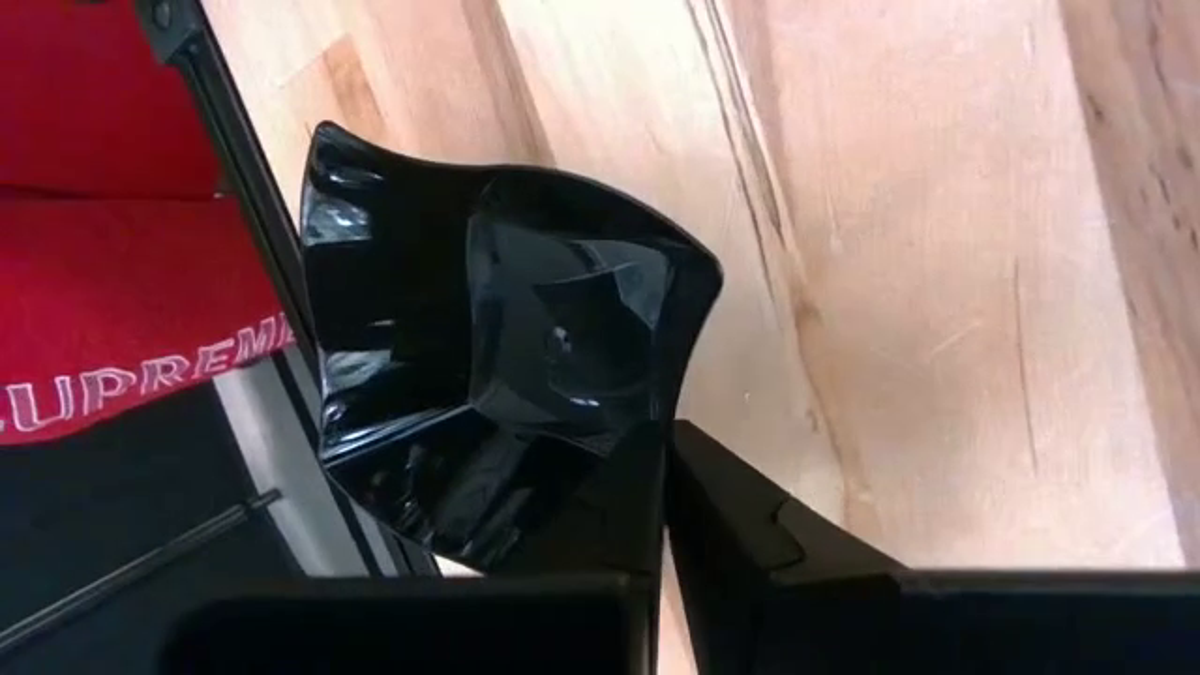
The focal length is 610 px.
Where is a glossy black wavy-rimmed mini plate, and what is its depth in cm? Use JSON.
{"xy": [514, 293], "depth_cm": 11.3}
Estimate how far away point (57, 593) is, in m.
1.462
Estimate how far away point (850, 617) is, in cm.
4.1
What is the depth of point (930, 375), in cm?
10.7
